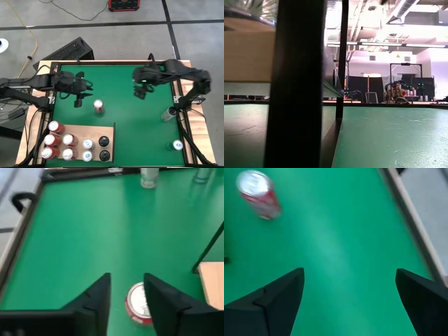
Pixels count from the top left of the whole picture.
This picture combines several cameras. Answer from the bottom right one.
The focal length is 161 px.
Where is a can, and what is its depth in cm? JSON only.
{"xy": [256, 194], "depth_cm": 31.0}
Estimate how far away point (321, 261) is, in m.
0.423
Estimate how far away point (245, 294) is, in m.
0.378
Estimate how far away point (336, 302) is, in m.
0.407
